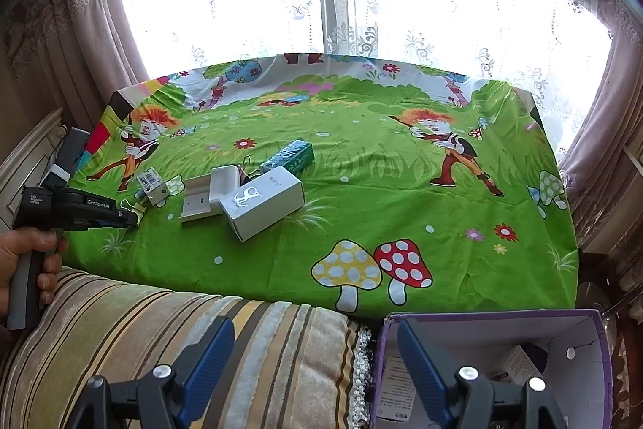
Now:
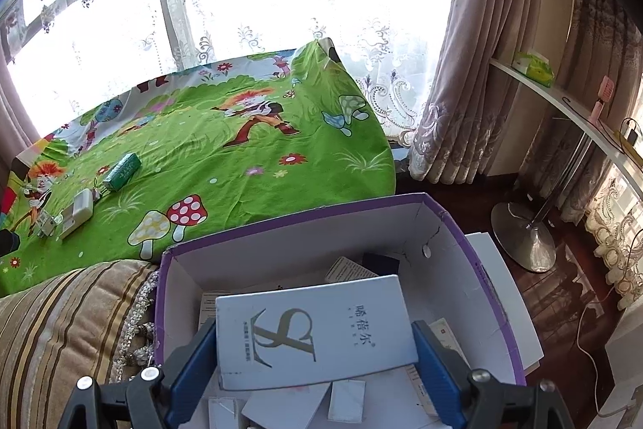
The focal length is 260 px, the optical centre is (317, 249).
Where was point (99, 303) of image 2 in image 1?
[318, 399]
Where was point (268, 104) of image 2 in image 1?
[458, 139]
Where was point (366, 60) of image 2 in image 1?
hidden
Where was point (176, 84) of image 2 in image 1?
[333, 68]
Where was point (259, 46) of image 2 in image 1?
[427, 58]
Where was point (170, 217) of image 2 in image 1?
[380, 262]
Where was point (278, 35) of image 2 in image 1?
[448, 53]
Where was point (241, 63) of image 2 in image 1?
[410, 72]
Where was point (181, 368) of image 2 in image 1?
on the gripper
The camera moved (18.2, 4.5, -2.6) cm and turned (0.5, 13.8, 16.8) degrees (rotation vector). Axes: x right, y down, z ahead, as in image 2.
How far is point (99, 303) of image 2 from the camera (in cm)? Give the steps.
In image 1: (318, 399)
Lens distortion: too large to triangulate
Estimated depth ≈ 16.2 cm
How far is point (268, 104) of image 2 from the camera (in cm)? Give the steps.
In image 1: (458, 139)
Lens distortion: too large to triangulate
Estimated depth ≈ 44.8 cm
